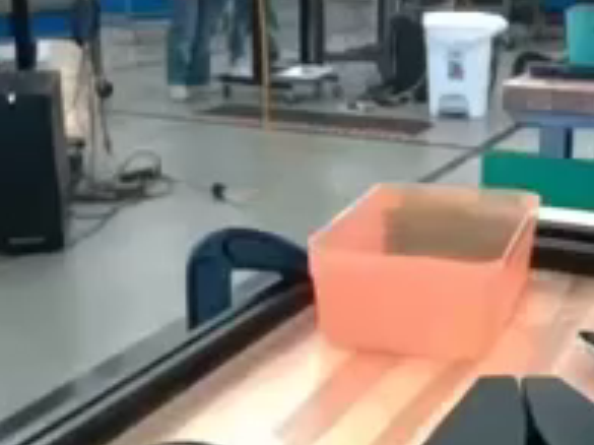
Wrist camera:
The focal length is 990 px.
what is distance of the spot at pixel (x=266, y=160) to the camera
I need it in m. 4.769
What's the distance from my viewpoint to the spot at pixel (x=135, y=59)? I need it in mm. 6094
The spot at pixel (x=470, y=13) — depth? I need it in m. 5.058
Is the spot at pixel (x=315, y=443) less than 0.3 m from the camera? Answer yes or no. no
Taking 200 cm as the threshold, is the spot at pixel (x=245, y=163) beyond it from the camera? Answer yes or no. yes
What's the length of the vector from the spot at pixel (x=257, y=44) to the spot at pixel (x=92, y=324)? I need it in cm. 276.9
